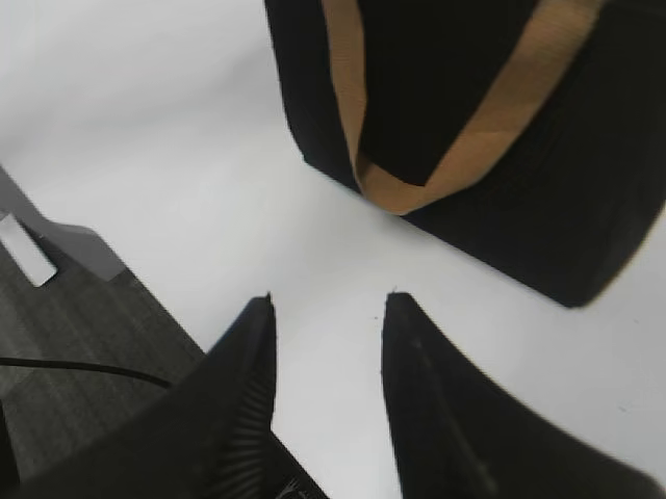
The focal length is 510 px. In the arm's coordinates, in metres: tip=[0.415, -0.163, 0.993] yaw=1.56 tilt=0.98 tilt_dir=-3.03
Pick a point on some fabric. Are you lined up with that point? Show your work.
Fabric: pixel (567, 205)
Spot straight below the gripper: (394, 457)
Gap right in the picture: about 0.104 m
Gap up in the picture: about 0.105 m
Picture right, in the arm's axes = (cos(yaw), sin(yaw)) = (cos(1.56), sin(1.56)) = (0.011, 1.000)
Picture up, in the arm's axes = (-sin(yaw), cos(yaw)) = (-1.000, 0.011)
Move = gap right * picture right + gap up * picture up = 0.104 * (0.011, 1.000) + 0.105 * (-1.000, 0.011) = (-0.104, 0.105) m
Goal = tip + move = (0.415, -0.163) + (-0.104, 0.105) = (0.311, -0.058) m
Distance to move = sqrt((-0.104)^2 + 0.105^2) = 0.148 m
Lined up (within 0.02 m)? 0.148 >= 0.02, so no
